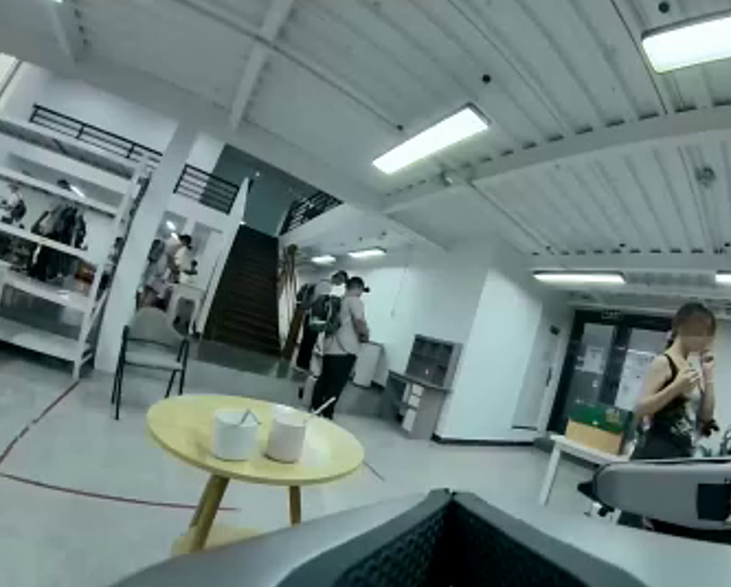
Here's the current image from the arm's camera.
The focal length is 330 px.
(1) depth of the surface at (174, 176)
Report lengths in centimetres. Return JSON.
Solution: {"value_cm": 342.2}
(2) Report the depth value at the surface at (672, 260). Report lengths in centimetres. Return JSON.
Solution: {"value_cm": 276.4}
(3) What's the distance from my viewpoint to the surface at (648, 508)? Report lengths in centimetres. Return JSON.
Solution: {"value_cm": 11.7}
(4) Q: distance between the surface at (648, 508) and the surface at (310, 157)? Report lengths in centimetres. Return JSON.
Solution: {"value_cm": 444.3}
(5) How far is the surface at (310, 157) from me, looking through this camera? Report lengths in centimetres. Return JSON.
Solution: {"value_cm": 409.1}
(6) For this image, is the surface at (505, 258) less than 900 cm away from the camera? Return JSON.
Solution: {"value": true}
